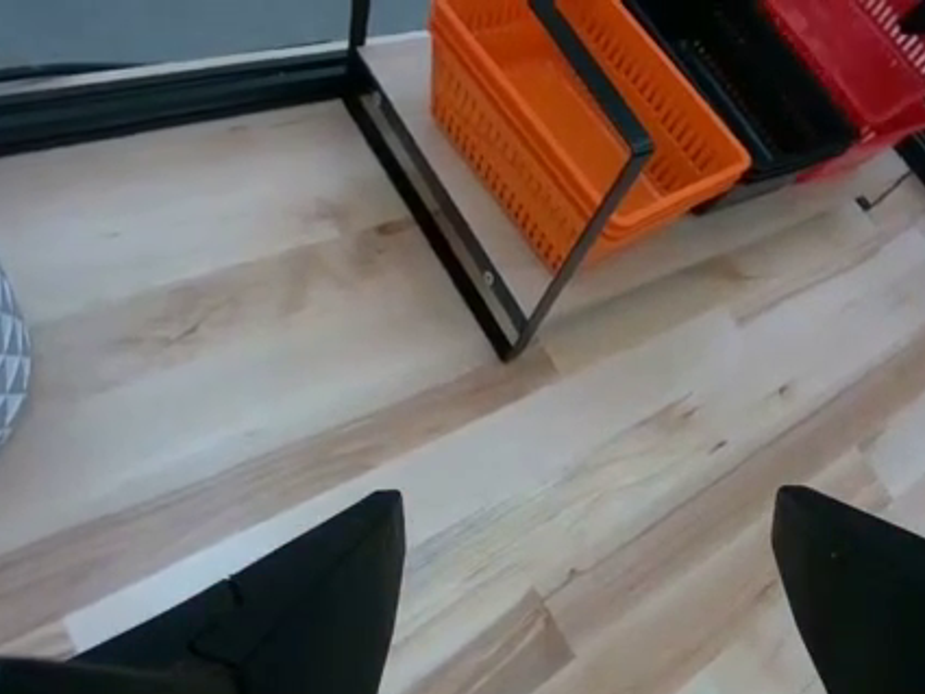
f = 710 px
In image space, the end effector points at the orange basket at (521, 118) after moving up.
Relative to the end effector, the orange basket at (521, 118) falls on the left.
Moving straight along its axis, the tool tip reaches the level of the orange basket at (521, 118) after 25.1 centimetres.
